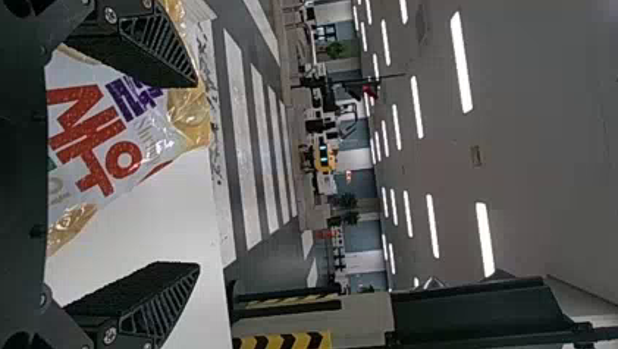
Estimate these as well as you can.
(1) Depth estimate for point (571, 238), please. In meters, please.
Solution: 2.39 m.
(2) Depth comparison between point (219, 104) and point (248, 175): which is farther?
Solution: Point (248, 175).
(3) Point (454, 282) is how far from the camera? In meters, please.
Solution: 5.33 m.
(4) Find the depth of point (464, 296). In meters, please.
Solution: 1.45 m.
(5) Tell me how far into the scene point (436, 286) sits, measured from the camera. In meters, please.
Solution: 1.65 m.
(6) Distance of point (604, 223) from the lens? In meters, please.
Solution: 2.07 m.
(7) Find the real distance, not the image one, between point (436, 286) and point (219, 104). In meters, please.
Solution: 2.22 m.
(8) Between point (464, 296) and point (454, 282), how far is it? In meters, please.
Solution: 4.43 m.
